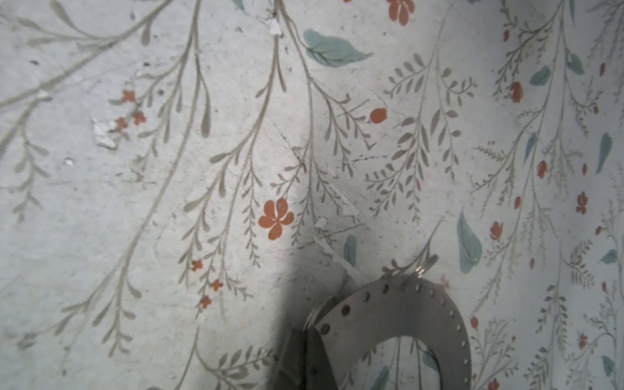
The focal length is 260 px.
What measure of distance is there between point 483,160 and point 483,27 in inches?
2.61

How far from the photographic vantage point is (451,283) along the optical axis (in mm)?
146

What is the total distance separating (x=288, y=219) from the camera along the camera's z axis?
0.338 feet

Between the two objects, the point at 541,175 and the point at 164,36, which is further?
the point at 541,175

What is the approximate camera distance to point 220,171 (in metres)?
0.09

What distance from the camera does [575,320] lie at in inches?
8.23

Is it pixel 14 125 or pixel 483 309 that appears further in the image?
pixel 483 309

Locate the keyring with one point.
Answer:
(409, 310)

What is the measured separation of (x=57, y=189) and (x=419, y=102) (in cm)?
14.2

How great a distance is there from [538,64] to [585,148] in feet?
0.27

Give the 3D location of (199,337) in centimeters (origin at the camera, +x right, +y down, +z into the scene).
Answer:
(-4.1, 4.8, 9.2)

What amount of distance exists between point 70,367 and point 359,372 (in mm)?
110

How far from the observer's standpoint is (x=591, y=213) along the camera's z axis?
0.21 m

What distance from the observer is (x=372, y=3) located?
0.367 feet

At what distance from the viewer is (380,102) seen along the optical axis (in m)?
0.12

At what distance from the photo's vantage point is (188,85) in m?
0.09

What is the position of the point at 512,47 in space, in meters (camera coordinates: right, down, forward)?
(0.115, -0.079, 0.153)

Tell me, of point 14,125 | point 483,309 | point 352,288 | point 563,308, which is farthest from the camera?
point 563,308
